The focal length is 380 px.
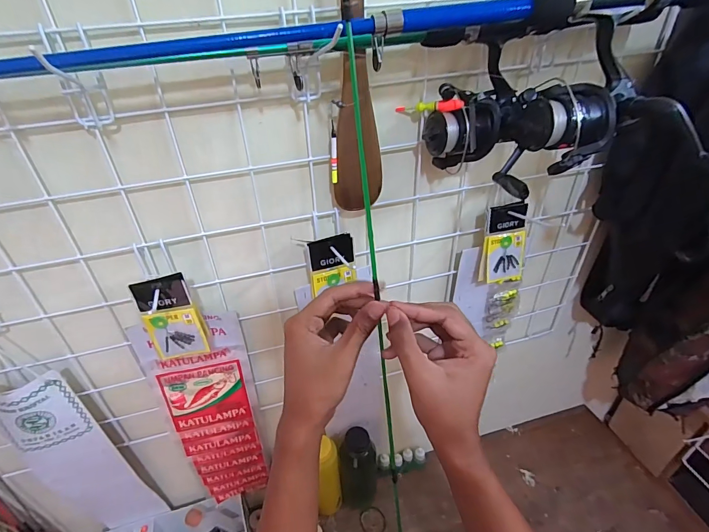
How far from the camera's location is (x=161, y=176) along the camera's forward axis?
13.61 inches

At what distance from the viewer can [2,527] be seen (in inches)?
18.02

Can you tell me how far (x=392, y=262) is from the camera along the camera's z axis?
491mm

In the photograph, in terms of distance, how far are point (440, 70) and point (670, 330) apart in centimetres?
49.5

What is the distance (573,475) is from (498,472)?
14.2cm

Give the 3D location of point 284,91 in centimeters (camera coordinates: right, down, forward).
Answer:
(-6.4, -15.6, 34.5)

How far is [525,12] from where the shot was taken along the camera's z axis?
0.991 ft

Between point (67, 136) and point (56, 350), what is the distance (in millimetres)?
242

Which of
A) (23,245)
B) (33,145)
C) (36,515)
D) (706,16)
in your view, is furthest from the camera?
(36,515)

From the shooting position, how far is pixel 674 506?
67.7cm

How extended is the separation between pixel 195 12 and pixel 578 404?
943mm

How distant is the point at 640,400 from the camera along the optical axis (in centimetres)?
63.7

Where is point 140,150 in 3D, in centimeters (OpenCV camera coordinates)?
(-19.1, -10.3, 33.3)

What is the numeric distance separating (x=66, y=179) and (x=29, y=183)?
0.089 ft

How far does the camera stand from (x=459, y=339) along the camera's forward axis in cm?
30.4

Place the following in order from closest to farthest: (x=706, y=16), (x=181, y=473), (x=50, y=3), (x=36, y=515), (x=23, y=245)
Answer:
(x=50, y=3) → (x=23, y=245) → (x=706, y=16) → (x=36, y=515) → (x=181, y=473)

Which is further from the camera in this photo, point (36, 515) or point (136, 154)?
point (36, 515)

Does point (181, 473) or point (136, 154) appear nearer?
point (136, 154)

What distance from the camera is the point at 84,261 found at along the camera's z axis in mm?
360

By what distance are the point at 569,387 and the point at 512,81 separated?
0.646 m

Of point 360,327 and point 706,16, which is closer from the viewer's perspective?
point 360,327

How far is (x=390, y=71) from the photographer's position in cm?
37.0

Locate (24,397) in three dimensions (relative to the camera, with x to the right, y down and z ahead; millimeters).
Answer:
(-341, 137, 369)
